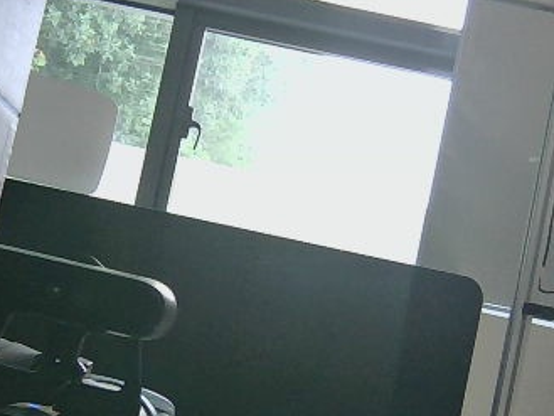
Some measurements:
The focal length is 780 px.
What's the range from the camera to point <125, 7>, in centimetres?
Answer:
285.3cm or so.
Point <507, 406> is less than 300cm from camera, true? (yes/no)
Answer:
Yes.
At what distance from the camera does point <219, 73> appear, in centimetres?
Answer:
279.2cm.
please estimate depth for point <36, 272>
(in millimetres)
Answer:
The depth is 325mm.
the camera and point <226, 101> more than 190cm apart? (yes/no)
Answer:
Yes.
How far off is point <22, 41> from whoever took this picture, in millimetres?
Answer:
Roughly 1311mm.
